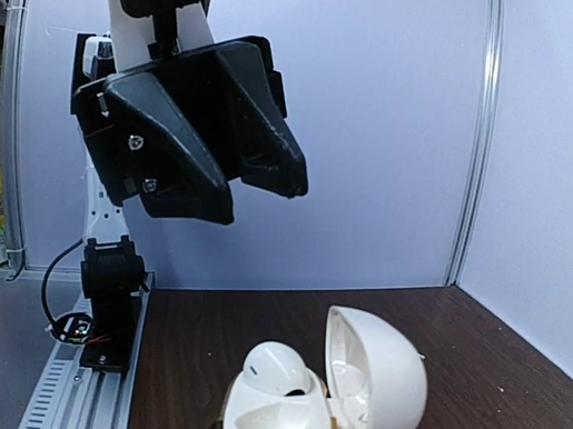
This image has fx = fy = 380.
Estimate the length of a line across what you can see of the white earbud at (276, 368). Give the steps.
Physical size ~ 1.5 cm
Opposite edges: (244, 368), (306, 368)
Size in the image = 306 - 244 = 62 px
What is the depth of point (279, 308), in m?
0.67
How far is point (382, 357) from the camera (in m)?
0.07
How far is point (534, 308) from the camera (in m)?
0.62
